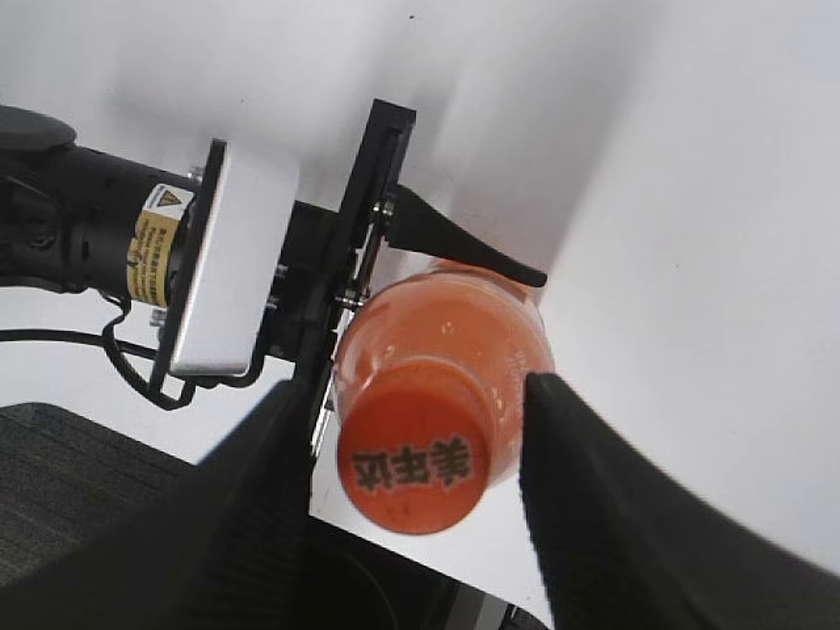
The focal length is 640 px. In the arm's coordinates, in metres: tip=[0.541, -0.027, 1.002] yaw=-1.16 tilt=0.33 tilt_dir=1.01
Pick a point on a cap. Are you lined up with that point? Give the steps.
Cap: pixel (414, 462)
Going straight down, the gripper lands at: (416, 425)
Gap right in the picture: about 0.000 m
Gap up in the picture: about -0.005 m
Picture right, in the arm's axes = (cos(yaw), sin(yaw)) = (cos(-1.16), sin(-1.16)) = (0.399, -0.917)
Picture up, in the arm's axes = (-sin(yaw), cos(yaw)) = (0.917, 0.399)
Move = gap right * picture right + gap up * picture up = 0.000 * (0.399, -0.917) + (-0.005) * (0.917, 0.399) = (-0.005, -0.002) m
New position = tip + move = (0.541, -0.027) + (-0.005, -0.002) = (0.536, -0.029) m
Distance to move = sqrt((-0.005)^2 + (-0.002)^2) = 0.005 m
Lined up (within 0.02 m)? 0.005 < 0.02, so yes
